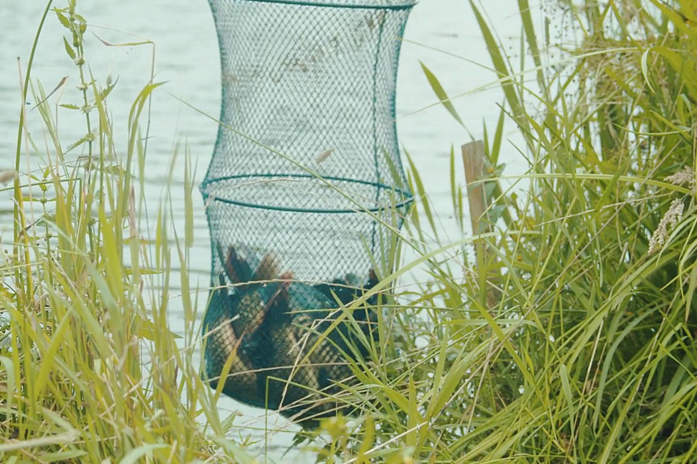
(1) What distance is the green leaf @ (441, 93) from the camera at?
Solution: The distance between the lens and the green leaf @ (441, 93) is 270.6 centimetres.
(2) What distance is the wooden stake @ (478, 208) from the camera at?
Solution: The distance between the lens and the wooden stake @ (478, 208) is 301.2 centimetres.
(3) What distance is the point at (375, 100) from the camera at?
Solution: The distance between the lens and the point at (375, 100) is 340.9 centimetres.
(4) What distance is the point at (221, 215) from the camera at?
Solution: The distance between the lens and the point at (221, 215) is 343.0 centimetres.
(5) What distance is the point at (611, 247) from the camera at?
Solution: The distance between the lens and the point at (611, 247) is 233.1 centimetres.
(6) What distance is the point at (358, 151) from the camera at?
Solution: The distance between the lens and the point at (358, 151) is 355.4 centimetres.
